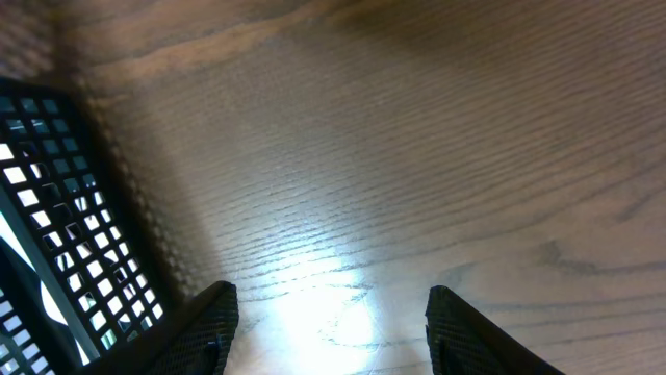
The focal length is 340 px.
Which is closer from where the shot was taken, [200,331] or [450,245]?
[200,331]

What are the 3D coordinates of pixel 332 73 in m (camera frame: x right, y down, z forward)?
(0.002, -0.071, 0.212)

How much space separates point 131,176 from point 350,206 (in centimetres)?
15.4

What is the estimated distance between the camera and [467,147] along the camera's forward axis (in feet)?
0.716

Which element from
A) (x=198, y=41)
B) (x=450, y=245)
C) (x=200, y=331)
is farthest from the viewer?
(x=450, y=245)

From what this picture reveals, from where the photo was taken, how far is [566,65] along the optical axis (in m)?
0.204

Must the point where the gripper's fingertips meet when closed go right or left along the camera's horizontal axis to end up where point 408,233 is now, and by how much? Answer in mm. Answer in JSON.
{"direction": "right", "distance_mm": 55}

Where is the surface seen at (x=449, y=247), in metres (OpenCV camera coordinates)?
(0.083, 0.043, 0.235)

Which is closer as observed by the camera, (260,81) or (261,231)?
(260,81)

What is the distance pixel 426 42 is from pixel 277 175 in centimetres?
12.6

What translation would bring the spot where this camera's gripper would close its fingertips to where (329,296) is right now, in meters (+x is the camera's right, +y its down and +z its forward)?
(0.000, 0.046, 0.154)

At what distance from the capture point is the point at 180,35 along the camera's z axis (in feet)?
0.695

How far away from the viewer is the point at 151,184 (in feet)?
0.773

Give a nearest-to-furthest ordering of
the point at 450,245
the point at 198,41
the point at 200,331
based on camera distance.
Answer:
the point at 200,331
the point at 198,41
the point at 450,245

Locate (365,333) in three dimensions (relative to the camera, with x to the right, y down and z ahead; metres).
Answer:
(0.027, 0.112, 0.255)

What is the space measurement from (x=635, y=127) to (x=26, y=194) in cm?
34.7

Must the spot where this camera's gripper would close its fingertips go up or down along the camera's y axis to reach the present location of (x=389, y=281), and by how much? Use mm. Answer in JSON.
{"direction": "down", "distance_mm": 34}

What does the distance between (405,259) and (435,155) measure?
7.6cm

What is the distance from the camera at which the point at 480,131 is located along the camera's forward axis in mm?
216

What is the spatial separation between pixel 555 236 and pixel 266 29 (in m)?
0.235

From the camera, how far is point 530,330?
9.71 inches

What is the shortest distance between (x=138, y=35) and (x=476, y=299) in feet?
0.952

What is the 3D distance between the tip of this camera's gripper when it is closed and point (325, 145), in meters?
0.142

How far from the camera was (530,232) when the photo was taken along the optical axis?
0.752 ft

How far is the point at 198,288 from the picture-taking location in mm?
252

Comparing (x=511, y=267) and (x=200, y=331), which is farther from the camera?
(x=511, y=267)

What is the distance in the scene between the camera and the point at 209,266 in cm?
24.8
